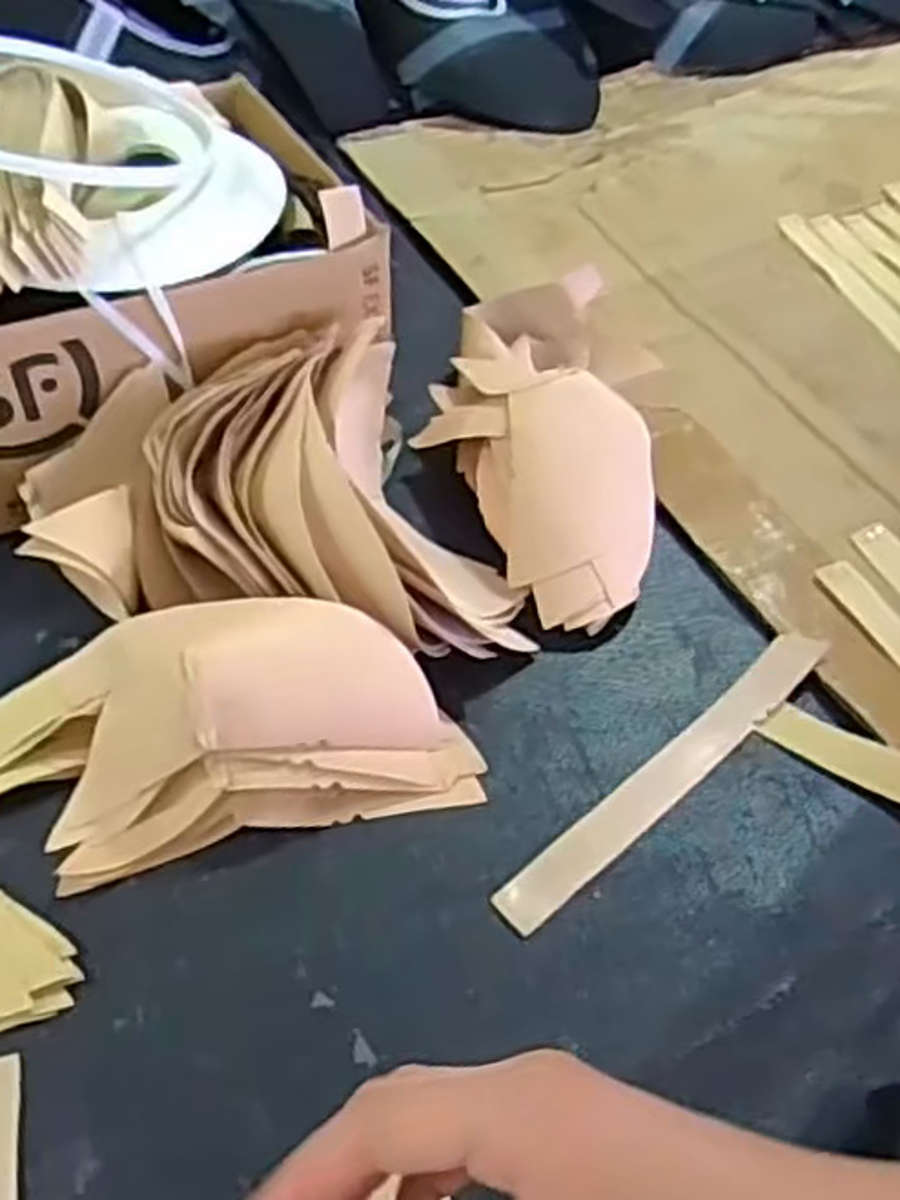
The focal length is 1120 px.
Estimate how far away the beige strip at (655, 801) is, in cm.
44.2
